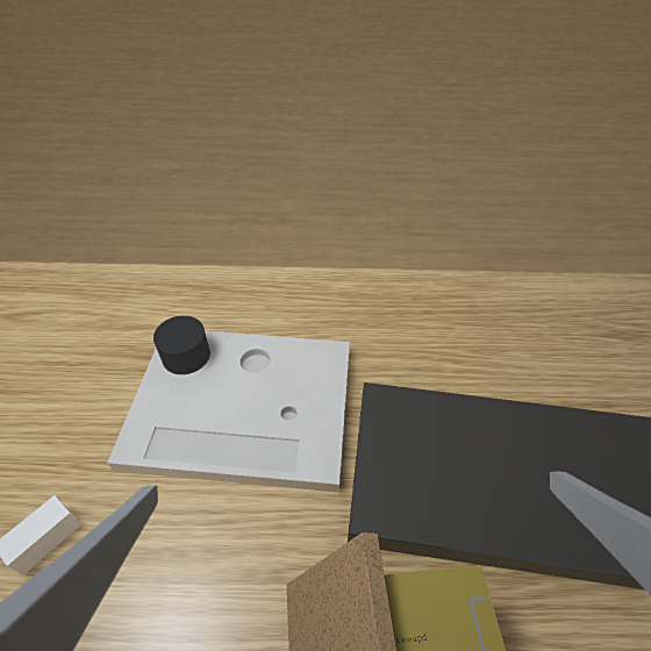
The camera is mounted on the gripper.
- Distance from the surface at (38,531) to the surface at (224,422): 14cm
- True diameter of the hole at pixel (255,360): 3cm
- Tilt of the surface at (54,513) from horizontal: 0°
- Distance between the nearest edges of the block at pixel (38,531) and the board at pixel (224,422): 4cm
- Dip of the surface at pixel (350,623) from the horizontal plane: 64°
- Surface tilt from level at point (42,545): 89°
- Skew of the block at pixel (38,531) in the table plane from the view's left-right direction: 51°
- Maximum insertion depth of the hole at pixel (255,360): 1cm
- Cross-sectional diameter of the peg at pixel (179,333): 4cm
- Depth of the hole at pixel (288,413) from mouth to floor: 1cm
